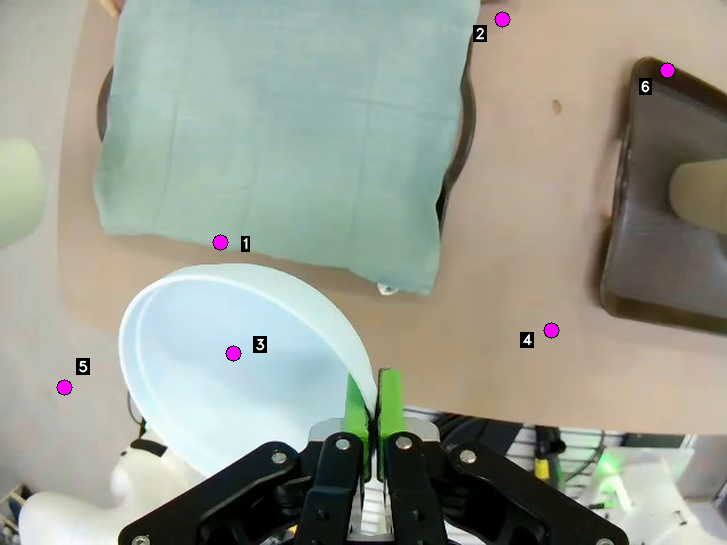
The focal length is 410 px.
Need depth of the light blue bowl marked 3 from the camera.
~6.5 in.
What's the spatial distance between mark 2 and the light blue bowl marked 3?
~15.9 in.
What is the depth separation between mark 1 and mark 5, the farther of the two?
~47.3 in.
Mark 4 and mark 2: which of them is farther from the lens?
Mark 4.
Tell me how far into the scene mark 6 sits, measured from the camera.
~12.5 in.
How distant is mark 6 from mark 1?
~20.5 in.
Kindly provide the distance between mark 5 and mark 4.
~84.0 in.
